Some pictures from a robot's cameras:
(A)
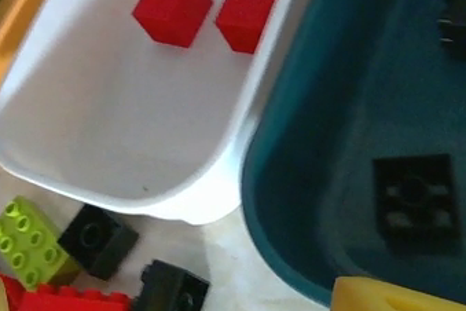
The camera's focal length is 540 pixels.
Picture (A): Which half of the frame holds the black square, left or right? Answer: left
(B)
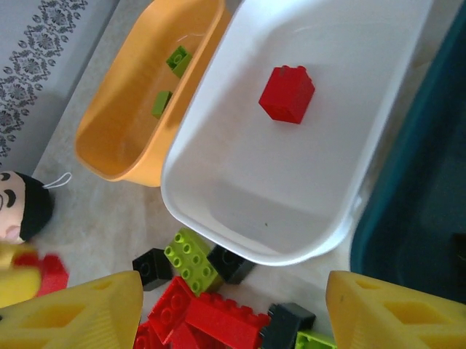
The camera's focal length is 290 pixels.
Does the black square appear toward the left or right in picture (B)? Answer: left
